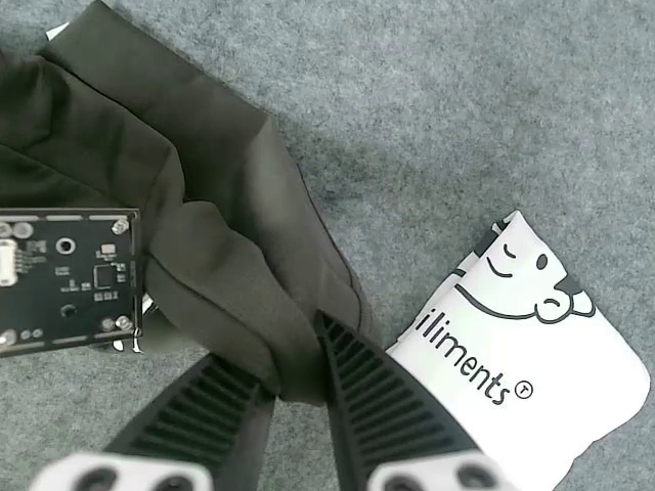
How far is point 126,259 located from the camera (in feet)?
0.438

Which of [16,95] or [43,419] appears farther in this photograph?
[43,419]

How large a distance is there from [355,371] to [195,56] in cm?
22.6

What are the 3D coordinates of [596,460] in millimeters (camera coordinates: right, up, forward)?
(193, -160, 345)

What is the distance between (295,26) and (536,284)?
22.9 cm

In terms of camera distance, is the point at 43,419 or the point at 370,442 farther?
the point at 43,419

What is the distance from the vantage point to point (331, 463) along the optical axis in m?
0.298

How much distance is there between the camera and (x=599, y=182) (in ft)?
1.078

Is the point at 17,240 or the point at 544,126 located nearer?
the point at 17,240

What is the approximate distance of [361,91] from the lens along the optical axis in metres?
0.286

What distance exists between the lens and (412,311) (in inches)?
11.98

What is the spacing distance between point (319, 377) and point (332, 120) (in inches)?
7.76

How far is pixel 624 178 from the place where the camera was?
0.333 metres

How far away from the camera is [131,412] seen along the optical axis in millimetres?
271

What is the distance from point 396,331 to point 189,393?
0.219 m

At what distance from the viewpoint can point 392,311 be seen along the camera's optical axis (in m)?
0.301

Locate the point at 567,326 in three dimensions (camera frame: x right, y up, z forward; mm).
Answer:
(158, -55, 318)

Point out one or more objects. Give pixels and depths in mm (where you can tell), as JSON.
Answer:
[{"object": "black shirt", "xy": [221, 247]}, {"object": "white printed shirt", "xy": [532, 344], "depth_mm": 311}]
